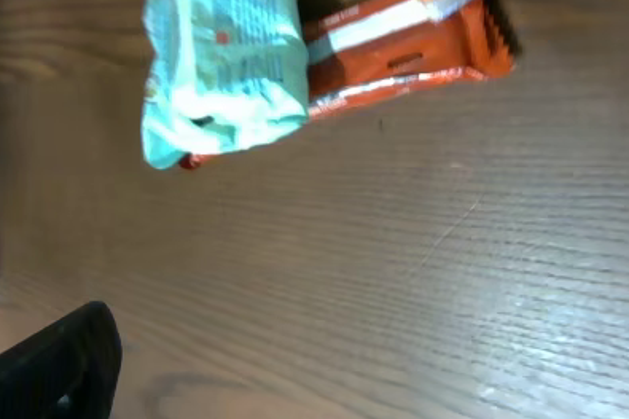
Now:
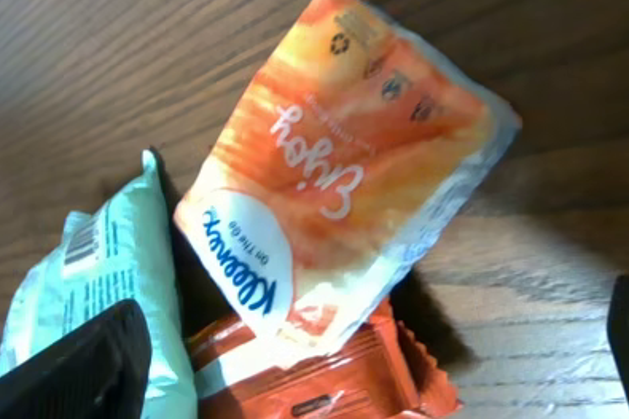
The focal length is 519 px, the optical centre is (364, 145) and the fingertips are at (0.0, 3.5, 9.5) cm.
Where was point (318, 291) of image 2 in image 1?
out of view
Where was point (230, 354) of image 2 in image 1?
[338, 32]
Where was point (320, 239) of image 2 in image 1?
out of view
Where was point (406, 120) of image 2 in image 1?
out of view
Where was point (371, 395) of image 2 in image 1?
[452, 55]
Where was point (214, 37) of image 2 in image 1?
out of view
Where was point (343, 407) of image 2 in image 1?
[428, 61]
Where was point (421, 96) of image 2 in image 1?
out of view
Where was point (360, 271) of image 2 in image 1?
out of view
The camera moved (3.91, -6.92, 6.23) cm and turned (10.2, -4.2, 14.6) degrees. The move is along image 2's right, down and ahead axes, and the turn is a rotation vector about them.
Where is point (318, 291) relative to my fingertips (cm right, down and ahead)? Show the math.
In image 1: out of view, so can't triangulate
Depth ≈ 10.8 cm
Right of the camera = (x - centre x) · depth / focal length = (318 - 364) · 10.8 / 519 = -1.0 cm
Down from the camera = (y - centre y) · depth / focal length = (291 - 145) · 10.8 / 519 = 3.0 cm
From the fingertips = (right, down, depth) - fingertips = (-1.0, 3.0, 10.8) - (0.0, 3.5, 9.5) = (-1.0, -0.5, 1.3) cm
Between the fingers? maybe
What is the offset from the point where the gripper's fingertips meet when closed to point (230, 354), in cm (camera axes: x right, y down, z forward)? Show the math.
In image 1: (338, 32)
Lens distortion: small
Corrected for the turn = (338, 32) rotated by (-10.2, 4.2, -14.6) degrees = (360, 130)
Parallax in y = 130 - 354 = -224 px
Pixels from centre = 130 - 145 = -15 px
Depth = (focal length · move down - pixels from centre · move ahead) / parallax = (519 · (-6.92) - (-15) · 6.23) / (-224) = (-3591.48 - (-93.45)) / (-224) = -3498.03 / (-224) = 15.6 cm
Right of the camera = (x - centre x) · depth / focal length = (230 - 364) · 15.6 / 519 = -4.0 cm
Down from the camera = (y - centre y) · depth / focal length = (354 - 145) · 15.6 / 519 = 6.3 cm
From the fingertips = (right, down, depth) - fingertips = (-4.0, 6.3, 15.6) - (0.0, 3.5, 9.5) = (-4.0, 2.8, 6.1) cm
Between the fingers? no
